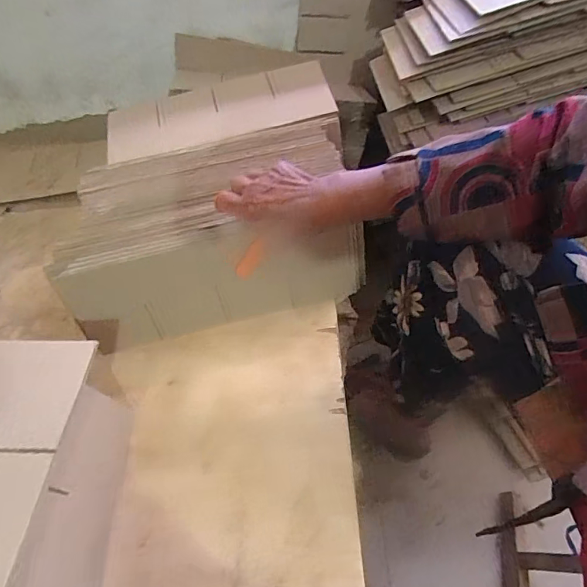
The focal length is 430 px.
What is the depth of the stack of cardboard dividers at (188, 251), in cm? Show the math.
Endpoints: (58, 295), (361, 228)
Actual span ≈ 43.6 cm
Span in pixels = √((361 − 58)² + (295 − 228)²) = 310 px
Depth = focal length × actual span / span in pixels = 430 × 43.6 / 310 = 60.5 cm
